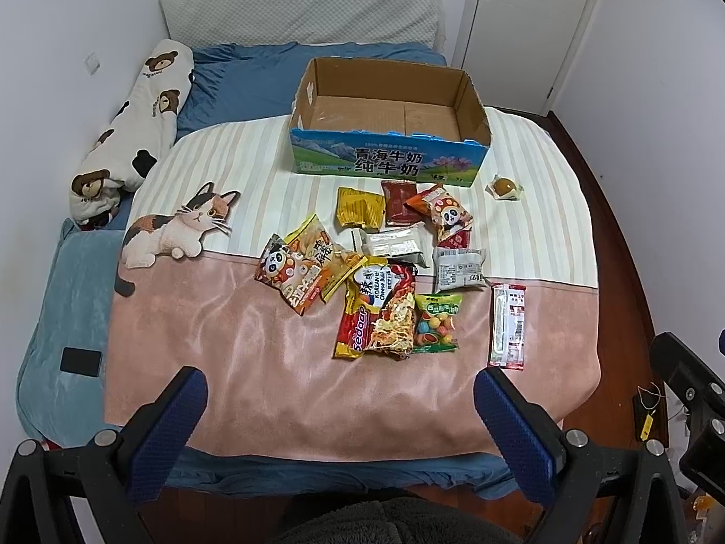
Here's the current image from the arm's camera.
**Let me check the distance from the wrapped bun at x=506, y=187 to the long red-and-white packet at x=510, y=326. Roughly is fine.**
approx. 27 centimetres

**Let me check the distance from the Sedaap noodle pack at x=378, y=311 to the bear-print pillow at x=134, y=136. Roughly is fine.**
approx. 114 centimetres

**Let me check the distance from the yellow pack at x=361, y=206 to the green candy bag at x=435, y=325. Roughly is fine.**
approx. 24 centimetres

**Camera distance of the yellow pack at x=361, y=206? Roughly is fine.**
approx. 56 centimetres

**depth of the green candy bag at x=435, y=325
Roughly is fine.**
approx. 48 centimetres

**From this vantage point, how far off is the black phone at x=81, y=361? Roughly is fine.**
approx. 67 centimetres

